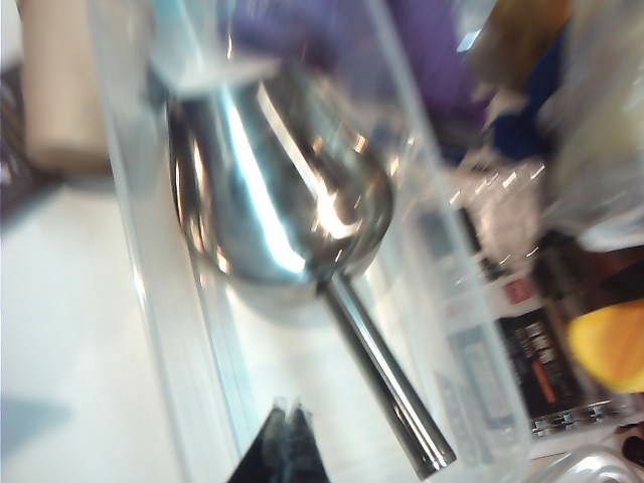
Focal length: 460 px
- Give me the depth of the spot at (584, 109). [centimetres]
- 18.1 centimetres
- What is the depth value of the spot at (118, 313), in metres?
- 0.284 metres
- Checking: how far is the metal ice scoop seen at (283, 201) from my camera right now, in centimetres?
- 25.0 centimetres
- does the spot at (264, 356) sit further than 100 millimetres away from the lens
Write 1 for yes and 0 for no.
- 1
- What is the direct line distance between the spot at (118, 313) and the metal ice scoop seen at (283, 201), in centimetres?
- 12.9 centimetres
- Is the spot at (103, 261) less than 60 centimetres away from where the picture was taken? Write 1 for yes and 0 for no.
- 1
